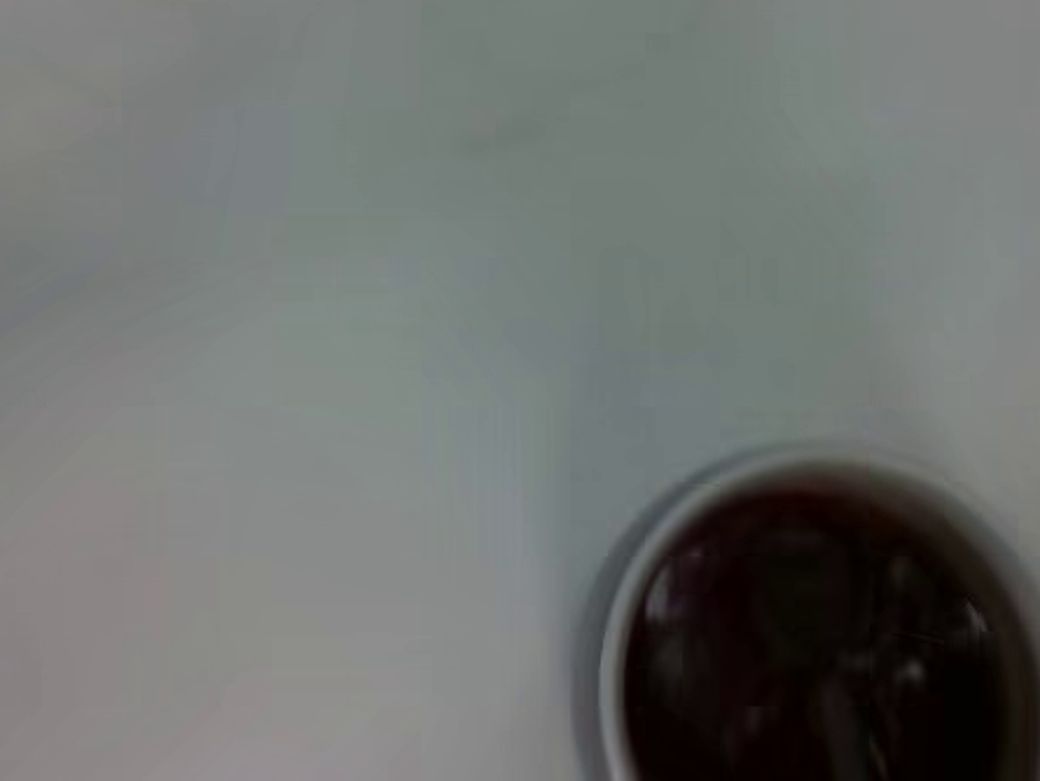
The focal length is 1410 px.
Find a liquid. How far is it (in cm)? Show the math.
Position in the image: (828, 639)
Opposite edges: (632, 636), (1022, 636)
Size in the image = 1022 - 632 = 390 px
Actual size ~ 8.3 cm
Distance = focal length * actual size / size in the image = 1410 * 8.3 / 390 = 30.0 cm
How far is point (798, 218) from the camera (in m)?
0.34
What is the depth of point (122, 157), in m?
0.35
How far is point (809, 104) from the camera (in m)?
0.35
